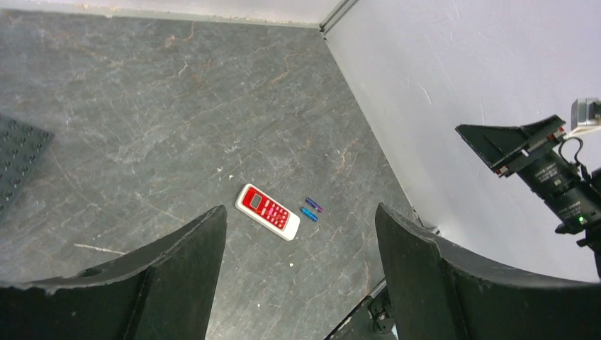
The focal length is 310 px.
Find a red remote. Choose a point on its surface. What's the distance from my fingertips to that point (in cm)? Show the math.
Where the fingertips would meet: at (300, 210), depth ≈ 14.9 cm
Red remote: at (268, 211), depth ≈ 57.7 cm
Forward = object depth - fingertip depth = 57.7 - 14.9 = 42.8 cm
Right of the fingertips ≈ -6.8 cm
Down from the fingertips ≈ 5.8 cm
Straight-line distance = √(forward² + right² + down²) = √(42.8² + (-6.8)² + 5.8²) = 43.7 cm
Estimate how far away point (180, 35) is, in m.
0.621
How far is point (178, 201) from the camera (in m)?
0.500
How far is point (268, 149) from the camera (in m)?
0.654
